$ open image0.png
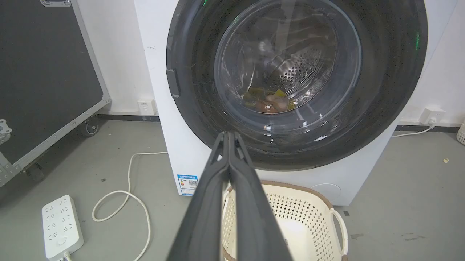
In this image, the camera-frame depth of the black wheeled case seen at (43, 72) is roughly 0.698 m.
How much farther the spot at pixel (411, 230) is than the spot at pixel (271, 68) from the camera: 0.139 m.
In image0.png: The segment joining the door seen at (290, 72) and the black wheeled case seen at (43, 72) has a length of 0.967 m.
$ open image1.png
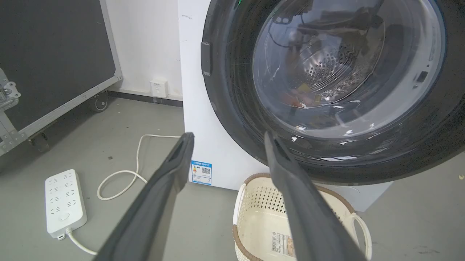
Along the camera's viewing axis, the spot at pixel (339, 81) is 0.393 m out.
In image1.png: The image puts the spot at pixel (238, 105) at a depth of 0.395 m.
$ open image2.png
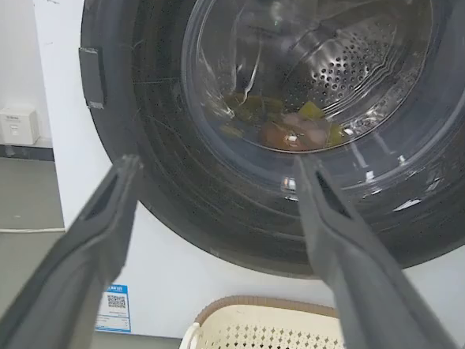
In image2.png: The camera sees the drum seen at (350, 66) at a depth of 0.432 m.
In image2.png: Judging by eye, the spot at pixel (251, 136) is 0.477 m from the camera.
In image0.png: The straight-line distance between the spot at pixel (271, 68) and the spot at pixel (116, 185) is 0.764 m.
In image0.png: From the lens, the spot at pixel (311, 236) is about 0.539 m away.
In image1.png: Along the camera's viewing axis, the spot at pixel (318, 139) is 0.425 m out.
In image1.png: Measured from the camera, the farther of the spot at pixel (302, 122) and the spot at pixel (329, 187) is the spot at pixel (329, 187).
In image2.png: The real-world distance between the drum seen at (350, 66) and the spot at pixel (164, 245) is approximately 0.329 m.
